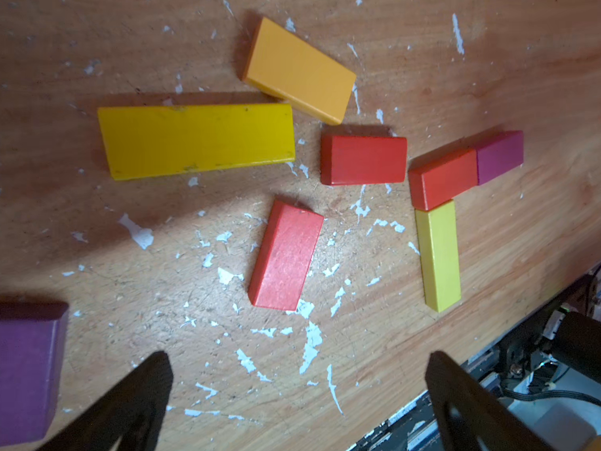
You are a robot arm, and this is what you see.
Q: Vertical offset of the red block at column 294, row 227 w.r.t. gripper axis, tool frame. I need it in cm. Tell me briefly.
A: Estimate: 1.0 centimeters up.
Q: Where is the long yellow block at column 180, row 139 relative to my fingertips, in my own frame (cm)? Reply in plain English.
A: To get to the long yellow block at column 180, row 139: 5.6 centimeters left, 6.0 centimeters up and 6.6 centimeters forward.
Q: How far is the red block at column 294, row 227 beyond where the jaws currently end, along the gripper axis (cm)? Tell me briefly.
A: Roughly 7.7 centimeters ahead of the tips.
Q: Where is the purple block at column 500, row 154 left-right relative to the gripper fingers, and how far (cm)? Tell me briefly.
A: Just about 17.0 centimeters right.
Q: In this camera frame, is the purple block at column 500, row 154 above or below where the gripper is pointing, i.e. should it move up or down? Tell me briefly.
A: Up in the wrist-cam view.
